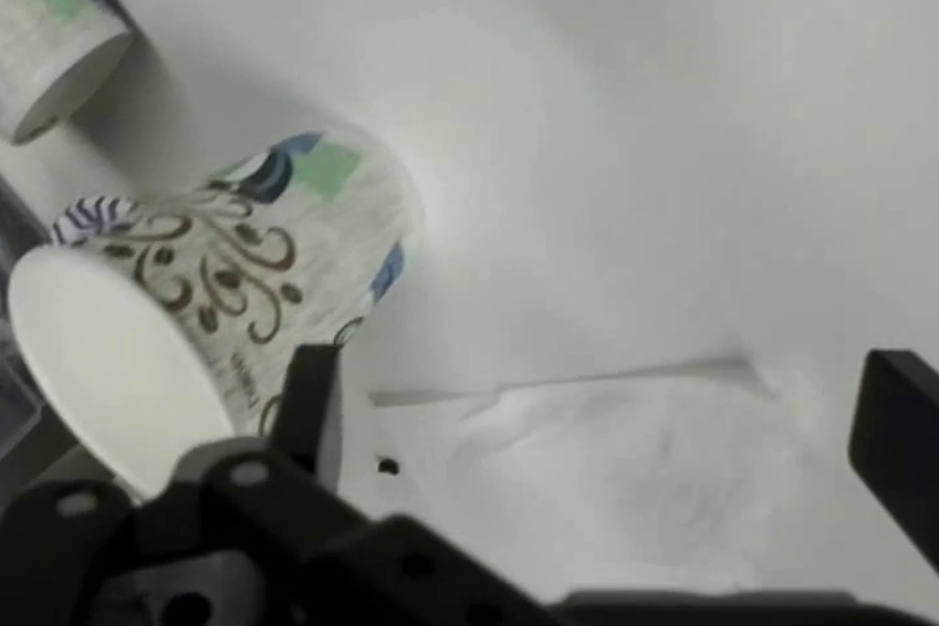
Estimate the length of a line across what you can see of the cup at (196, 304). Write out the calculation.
True size ≈ 14.3 cm
Edges: (41, 388), (413, 189)
Size in pixels = √((413 - 41)² + (388 - 189)²) = 422 px
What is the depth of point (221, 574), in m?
0.111
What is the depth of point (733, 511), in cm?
31.4
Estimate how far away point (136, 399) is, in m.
0.299
